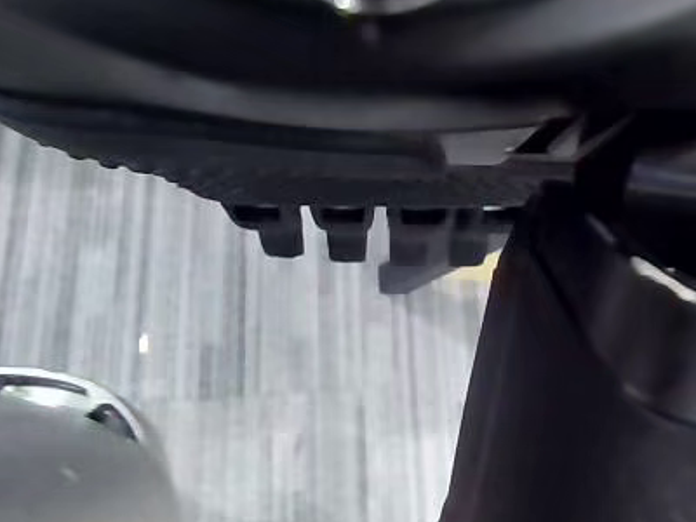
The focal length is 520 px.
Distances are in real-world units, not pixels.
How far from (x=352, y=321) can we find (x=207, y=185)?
2.011 ft

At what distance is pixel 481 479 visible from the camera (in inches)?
2.69

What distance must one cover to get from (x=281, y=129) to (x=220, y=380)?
609 mm

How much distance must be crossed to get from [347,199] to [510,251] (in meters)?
0.029

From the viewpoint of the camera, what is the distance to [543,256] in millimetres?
61

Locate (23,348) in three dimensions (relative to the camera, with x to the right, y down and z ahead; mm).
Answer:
(-359, 99, 602)

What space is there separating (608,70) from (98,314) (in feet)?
2.155

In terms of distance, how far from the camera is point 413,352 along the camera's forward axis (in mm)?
702

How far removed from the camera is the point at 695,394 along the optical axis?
0.045 m

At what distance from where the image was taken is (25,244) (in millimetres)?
627

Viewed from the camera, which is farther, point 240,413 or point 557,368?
point 240,413

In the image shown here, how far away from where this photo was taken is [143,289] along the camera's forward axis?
63.7 centimetres

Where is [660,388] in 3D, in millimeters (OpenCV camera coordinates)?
(29, 12, 47)

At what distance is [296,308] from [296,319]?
0.044 ft

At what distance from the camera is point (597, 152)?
0.059 meters

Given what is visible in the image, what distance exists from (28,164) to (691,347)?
73.5 cm

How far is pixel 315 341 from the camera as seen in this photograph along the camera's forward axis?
2.198 ft

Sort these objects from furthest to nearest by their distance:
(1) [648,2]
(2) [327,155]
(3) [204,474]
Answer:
(3) [204,474], (2) [327,155], (1) [648,2]

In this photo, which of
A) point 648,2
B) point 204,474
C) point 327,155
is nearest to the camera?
point 648,2

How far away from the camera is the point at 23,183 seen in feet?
2.104

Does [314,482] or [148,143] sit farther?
[314,482]

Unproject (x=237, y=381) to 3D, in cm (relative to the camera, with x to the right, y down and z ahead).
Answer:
(-13.3, 14.8, 63.5)

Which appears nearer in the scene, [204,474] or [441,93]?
[441,93]
